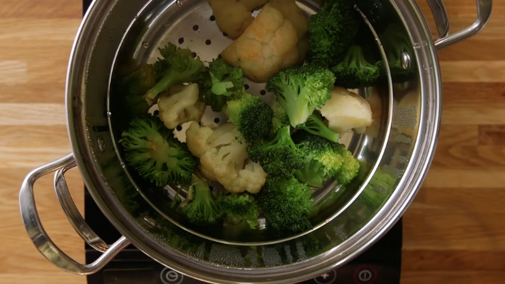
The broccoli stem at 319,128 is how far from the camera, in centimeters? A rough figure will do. approximately 40cm
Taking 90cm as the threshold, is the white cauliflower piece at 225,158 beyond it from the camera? no
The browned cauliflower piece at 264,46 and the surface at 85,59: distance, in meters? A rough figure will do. approximately 0.14m
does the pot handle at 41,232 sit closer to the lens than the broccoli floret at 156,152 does yes
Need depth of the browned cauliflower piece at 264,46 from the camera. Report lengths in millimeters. approximately 393mm
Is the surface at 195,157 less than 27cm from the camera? no
